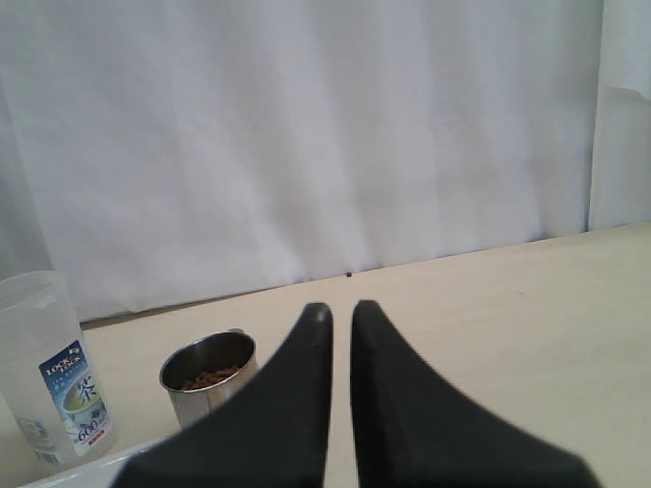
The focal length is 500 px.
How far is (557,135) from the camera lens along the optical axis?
0.66m

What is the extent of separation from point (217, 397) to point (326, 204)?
34.1 cm

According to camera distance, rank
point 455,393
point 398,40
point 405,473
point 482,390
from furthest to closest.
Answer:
1. point 398,40
2. point 482,390
3. point 455,393
4. point 405,473

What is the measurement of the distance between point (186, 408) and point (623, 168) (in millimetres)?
615

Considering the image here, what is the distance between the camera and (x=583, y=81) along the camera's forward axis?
2.082 feet

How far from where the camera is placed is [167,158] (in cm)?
65.5

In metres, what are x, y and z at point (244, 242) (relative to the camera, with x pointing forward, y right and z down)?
(0.704, -0.113, 0.025)

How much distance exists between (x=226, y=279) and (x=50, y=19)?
15.25 inches

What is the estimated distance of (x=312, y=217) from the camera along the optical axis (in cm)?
69.2

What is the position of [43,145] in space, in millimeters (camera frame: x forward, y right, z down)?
(645, -359, -100)

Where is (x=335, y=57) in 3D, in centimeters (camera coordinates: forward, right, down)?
(61.3, 1.2, -20.4)

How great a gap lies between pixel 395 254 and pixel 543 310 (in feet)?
0.74

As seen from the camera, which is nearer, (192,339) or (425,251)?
(192,339)

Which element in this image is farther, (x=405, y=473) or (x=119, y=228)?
(x=119, y=228)

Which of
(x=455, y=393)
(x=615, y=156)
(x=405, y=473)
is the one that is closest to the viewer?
(x=405, y=473)

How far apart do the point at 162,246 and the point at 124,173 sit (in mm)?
112

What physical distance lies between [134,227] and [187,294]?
4.82 inches

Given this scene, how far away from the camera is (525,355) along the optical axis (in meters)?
0.48

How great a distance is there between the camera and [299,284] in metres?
0.73

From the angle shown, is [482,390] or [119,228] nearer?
[482,390]

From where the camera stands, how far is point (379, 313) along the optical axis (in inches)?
4.35

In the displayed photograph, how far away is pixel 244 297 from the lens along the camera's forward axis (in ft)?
2.36

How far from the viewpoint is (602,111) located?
0.64 meters
